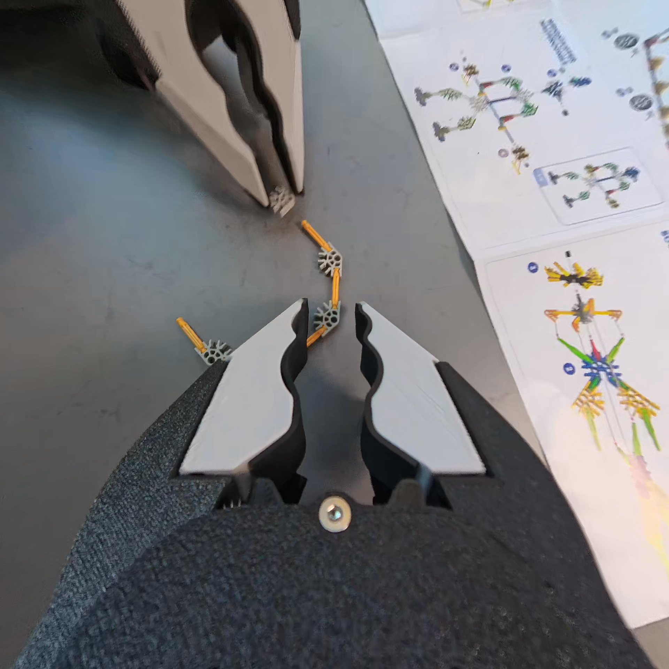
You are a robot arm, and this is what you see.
Depth estimate for the point at (194, 102), please. [m] No need to be exact. Number only.
0.12
Which is farther from the spot the photo was taken from, the point at (505, 446) or the point at (27, 109)?
point at (27, 109)
Which is closer: the point at (64, 43), the point at (178, 247)?
point at (178, 247)
